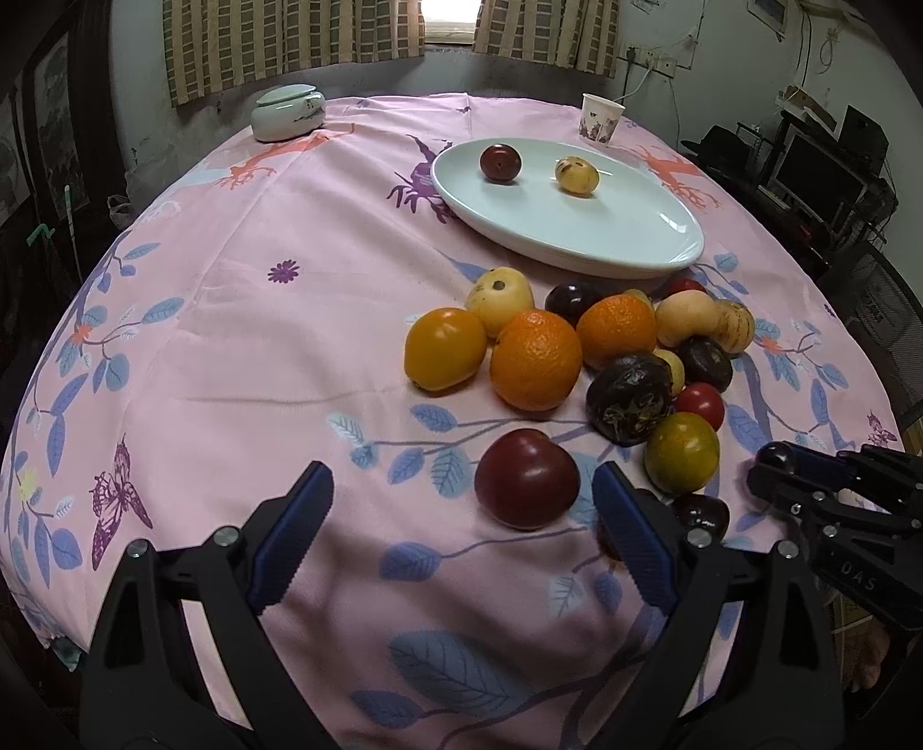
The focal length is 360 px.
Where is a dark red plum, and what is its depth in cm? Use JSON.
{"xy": [527, 480], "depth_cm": 11.9}
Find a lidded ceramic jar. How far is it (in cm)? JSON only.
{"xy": [288, 113], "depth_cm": 41.2}
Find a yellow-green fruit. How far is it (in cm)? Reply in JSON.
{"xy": [683, 453], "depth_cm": 12.7}
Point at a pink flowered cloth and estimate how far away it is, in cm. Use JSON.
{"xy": [230, 346], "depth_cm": 18.5}
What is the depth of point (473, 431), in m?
0.16
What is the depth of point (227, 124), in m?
0.85
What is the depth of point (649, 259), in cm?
25.7
